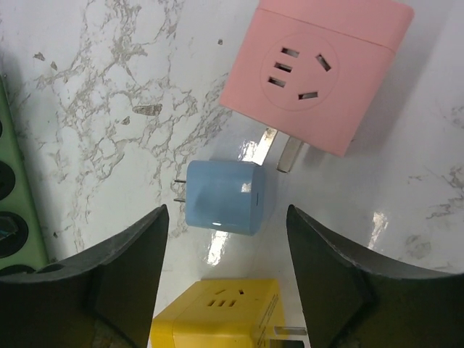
Question: Seen from the camera, would moving leftward make the gripper's sideways miss of the green power strip worse?
Answer: no

Question: Seen from the wrist camera, if the green power strip were carried over to a box held by the gripper, which way would the green power strip move, right or left?
Answer: right

Question: If you spun the picture half a turn, which of the blue plug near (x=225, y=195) or the green power strip would sit lower in the frame?
Answer: the blue plug

